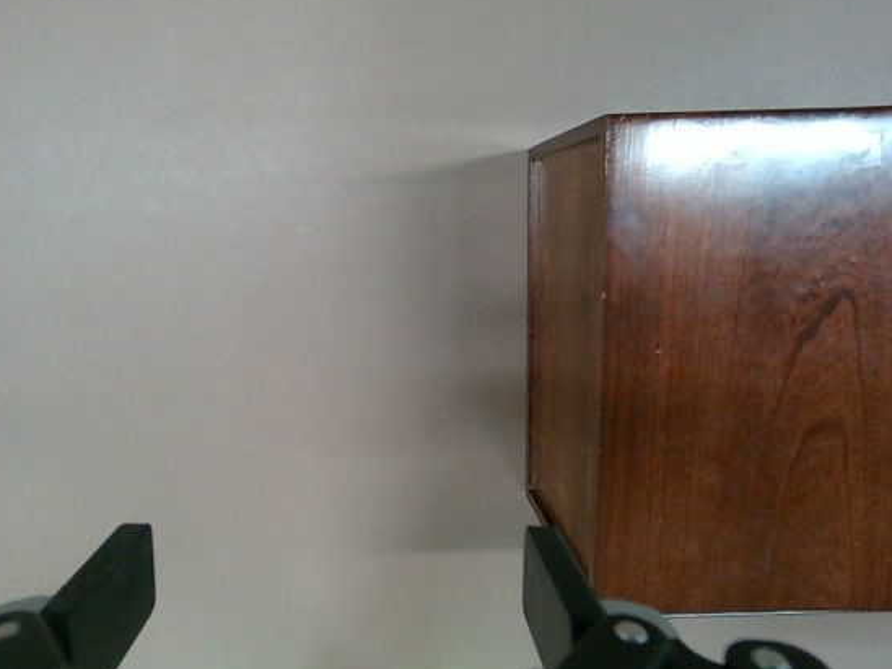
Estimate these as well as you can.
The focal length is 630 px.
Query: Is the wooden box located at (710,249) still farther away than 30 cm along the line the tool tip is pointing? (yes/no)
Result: no
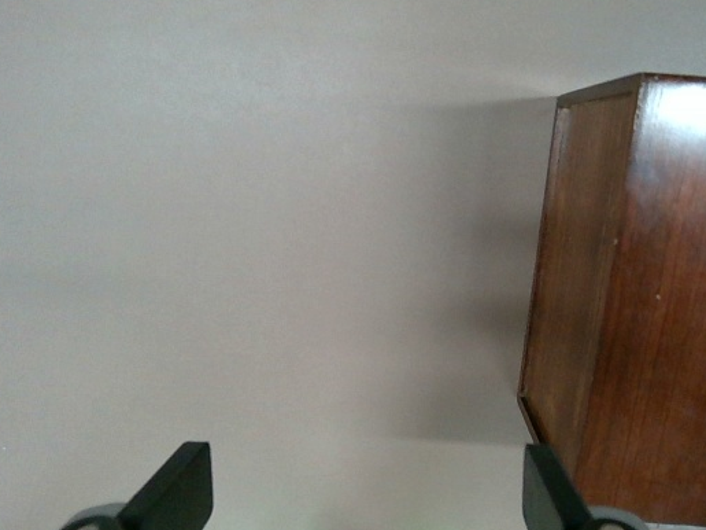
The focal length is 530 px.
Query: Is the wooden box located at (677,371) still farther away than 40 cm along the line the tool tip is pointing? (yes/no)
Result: no
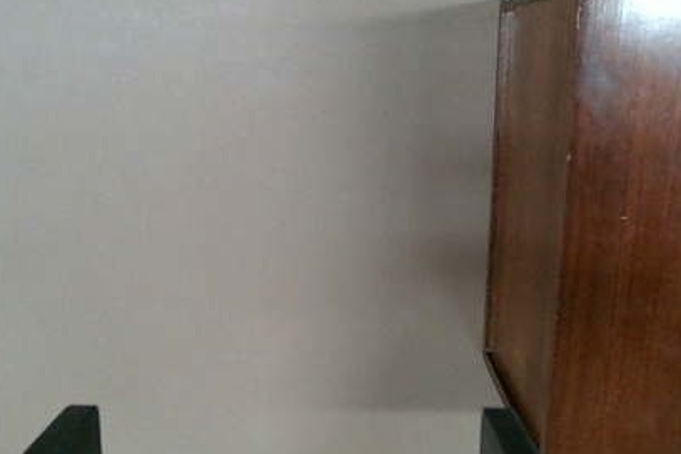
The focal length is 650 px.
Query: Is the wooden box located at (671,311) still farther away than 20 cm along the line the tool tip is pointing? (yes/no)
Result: yes
